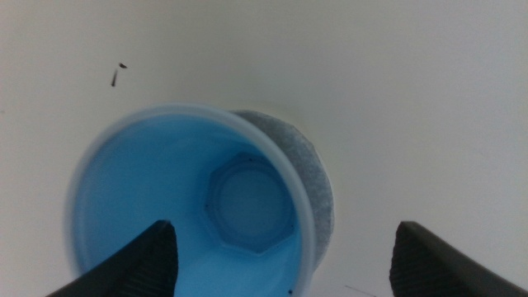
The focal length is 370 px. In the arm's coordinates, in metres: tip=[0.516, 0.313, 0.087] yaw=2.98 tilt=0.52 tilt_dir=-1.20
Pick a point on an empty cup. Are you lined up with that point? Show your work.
Empty cup: at (190, 207)
Going straight down, the gripper lands at: (305, 231)
Gap right in the picture ≈ -0.053 m
Gap up in the picture ≈ 0.008 m
Picture right, in the arm's axes = (cos(yaw), sin(yaw)) = (cos(2.98), sin(2.98)) = (-0.987, 0.161)
Picture up, in the arm's axes = (-sin(yaw), cos(yaw)) = (-0.161, -0.987)
Move = gap right × picture right + gap up × picture up = -0.053 × (-0.987, 0.161) + 0.008 × (-0.161, -0.987) = (0.051, -0.016) m
New position = tip + move = (0.516, 0.313) + (0.051, -0.016) = (0.567, 0.297) m
Length of the move = √(0.051² + (-0.016)²) = 0.053 m
Lined up (within 0.02 m)? 0.053 ≥ 0.02, so no
